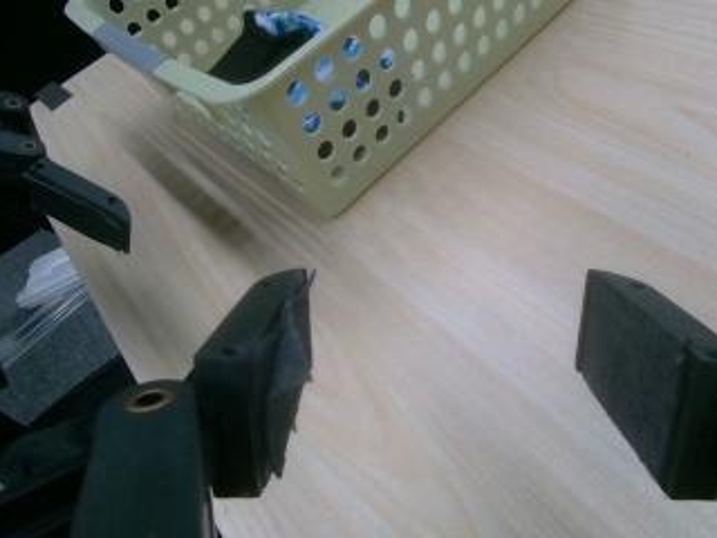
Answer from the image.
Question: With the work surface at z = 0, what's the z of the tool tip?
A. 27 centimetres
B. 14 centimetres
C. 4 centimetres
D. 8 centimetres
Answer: D

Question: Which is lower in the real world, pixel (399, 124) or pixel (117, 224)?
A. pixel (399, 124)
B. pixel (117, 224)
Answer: A

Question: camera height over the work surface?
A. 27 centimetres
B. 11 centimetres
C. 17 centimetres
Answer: C

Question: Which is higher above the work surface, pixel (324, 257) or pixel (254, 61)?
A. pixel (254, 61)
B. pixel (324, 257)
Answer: A

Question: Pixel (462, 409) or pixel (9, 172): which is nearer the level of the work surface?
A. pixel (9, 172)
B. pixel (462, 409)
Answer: B

